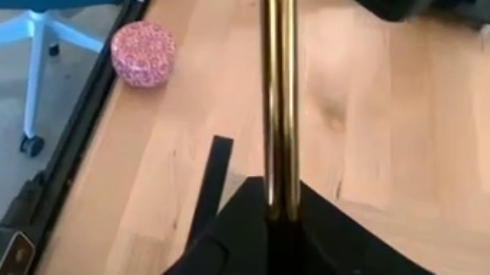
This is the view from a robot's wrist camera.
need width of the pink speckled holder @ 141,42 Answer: 5.8 centimetres.
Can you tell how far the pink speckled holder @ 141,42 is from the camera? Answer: 45.1 centimetres.
